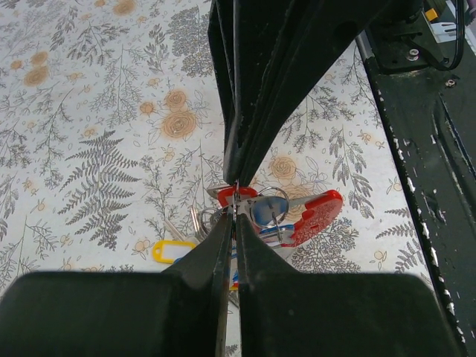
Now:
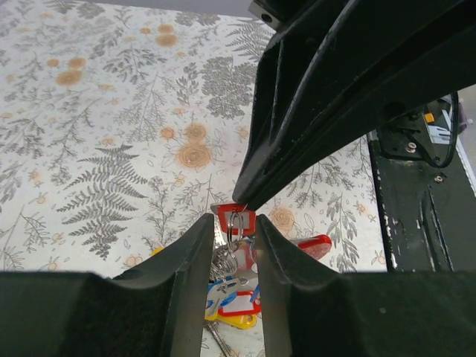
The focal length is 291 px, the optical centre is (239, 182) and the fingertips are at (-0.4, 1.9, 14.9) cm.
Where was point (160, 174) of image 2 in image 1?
[148, 152]
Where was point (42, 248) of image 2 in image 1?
[54, 252]
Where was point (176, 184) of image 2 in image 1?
[167, 158]
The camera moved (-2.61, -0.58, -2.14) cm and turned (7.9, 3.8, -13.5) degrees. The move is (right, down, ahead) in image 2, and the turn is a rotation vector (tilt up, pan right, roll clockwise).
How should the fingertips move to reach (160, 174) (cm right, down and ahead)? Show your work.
Match in image 1: (148, 152)
Lens distortion: small
With the camera's turn undone = (148, 152) rotated by (-7.9, -3.8, 13.5) degrees = (133, 169)
Disparity in x = 133 - 160 = -27 px
Pixels from centre = 133 - 239 = -106 px
Depth = (focal length * move right - pixels from centre * move ahead) / disparity = (291 * (-2.61) - (-106) * (-2.14)) / (-27) = (-759.51 - 226.84) / (-27) = -986.35 / (-27) = 36.5 cm
Right of the camera ~ -10.1 cm
Down from the camera ~ -1.0 cm
Offset = (right, down, depth) - fingertips = (-10.1, -1.0, 36.5) - (-0.4, 1.9, 14.9) = (-9.7, -2.9, 21.6) cm
Between the fingers? no
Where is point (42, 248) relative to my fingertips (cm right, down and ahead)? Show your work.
Match in image 1: (54, 252)
Lens distortion: small
With the camera's turn undone = (54, 252) rotated by (-7.9, -3.8, 13.5) degrees = (1, 248)
Disparity in x = 1 - 42 = -41 px
Pixels from centre = 1 - 239 = -238 px
Depth = (focal length * move right - pixels from centre * move ahead) / disparity = (291 * (-2.61) - (-238) * (-2.14)) / (-41) = (-759.51 - 509.32) / (-41) = -1268.83 / (-41) = 30.9 cm
Right of the camera ~ -21.3 cm
Down from the camera ~ 7.2 cm
Offset = (right, down, depth) - fingertips = (-21.3, 7.2, 30.9) - (-0.4, 1.9, 14.9) = (-20.9, 5.3, 16.0) cm
Between the fingers? no
